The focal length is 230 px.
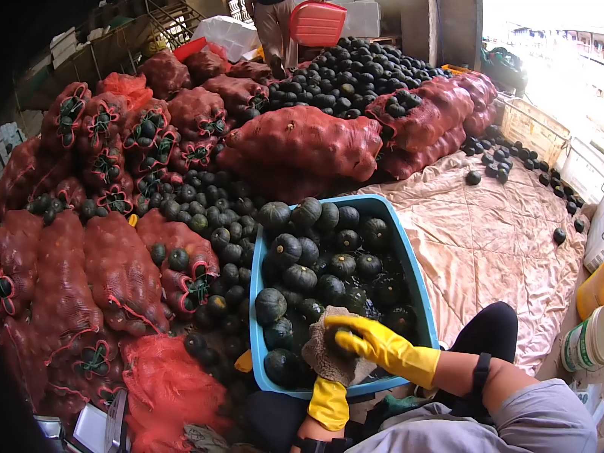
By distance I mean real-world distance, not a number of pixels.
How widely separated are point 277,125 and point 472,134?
4.275ft

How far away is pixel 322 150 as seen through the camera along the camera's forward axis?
1.010 m

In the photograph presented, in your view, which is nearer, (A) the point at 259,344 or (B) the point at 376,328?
(B) the point at 376,328

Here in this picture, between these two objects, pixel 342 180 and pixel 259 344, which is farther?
pixel 342 180

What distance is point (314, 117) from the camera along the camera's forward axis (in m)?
1.090

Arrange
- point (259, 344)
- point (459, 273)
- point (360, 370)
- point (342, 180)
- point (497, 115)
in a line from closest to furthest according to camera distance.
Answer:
point (360, 370) < point (259, 344) < point (459, 273) < point (342, 180) < point (497, 115)

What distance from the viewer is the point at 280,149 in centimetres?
105.6

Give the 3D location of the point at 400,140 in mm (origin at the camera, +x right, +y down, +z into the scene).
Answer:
(488, -437, 1044)

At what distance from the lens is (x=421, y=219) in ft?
3.290

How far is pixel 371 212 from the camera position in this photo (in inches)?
28.64

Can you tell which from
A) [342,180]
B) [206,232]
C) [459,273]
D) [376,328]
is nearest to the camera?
[376,328]

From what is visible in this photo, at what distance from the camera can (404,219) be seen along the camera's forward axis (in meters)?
1.021

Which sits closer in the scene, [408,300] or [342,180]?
[408,300]

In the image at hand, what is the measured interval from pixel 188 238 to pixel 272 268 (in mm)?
544

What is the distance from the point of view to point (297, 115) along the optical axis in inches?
41.90

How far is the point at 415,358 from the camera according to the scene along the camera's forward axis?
32.9 centimetres

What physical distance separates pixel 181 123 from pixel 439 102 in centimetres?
155.2

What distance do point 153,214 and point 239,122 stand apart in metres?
0.838

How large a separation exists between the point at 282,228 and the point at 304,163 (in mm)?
466

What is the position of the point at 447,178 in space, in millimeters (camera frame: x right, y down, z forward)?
(804, -271, 1088)

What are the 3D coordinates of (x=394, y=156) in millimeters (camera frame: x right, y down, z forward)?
(491, -380, 1133)

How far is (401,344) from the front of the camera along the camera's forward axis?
36.8 cm

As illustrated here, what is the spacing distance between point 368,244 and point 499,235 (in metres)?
0.768
